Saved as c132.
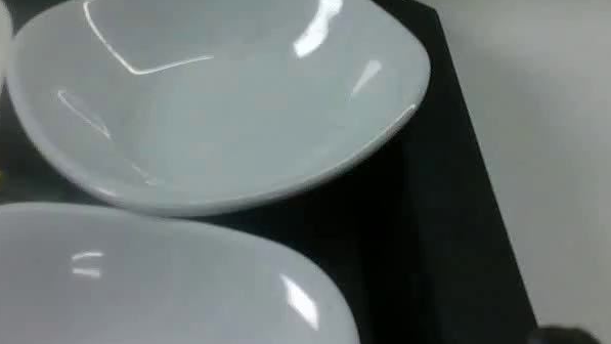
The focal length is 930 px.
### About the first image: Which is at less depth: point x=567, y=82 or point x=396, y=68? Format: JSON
{"result": "point x=396, y=68"}

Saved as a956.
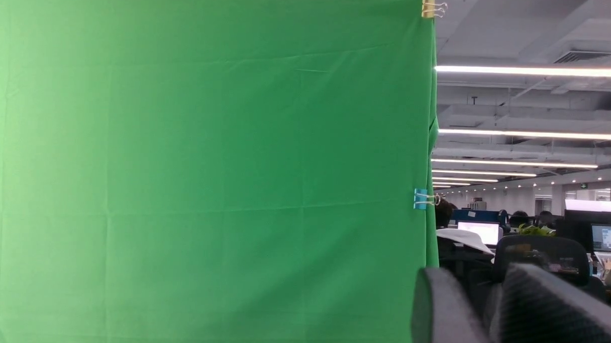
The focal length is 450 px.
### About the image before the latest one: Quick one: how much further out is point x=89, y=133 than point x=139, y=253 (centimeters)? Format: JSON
{"result_cm": 4.1}

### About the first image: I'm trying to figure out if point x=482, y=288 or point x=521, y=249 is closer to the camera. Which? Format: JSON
{"result": "point x=482, y=288"}

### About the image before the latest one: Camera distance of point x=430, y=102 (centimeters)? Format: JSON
{"result_cm": 30.6}

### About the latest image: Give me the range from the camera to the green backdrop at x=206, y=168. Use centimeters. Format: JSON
{"result_cm": 72.0}

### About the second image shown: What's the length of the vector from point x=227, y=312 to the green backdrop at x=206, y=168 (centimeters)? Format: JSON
{"result_cm": 22.8}

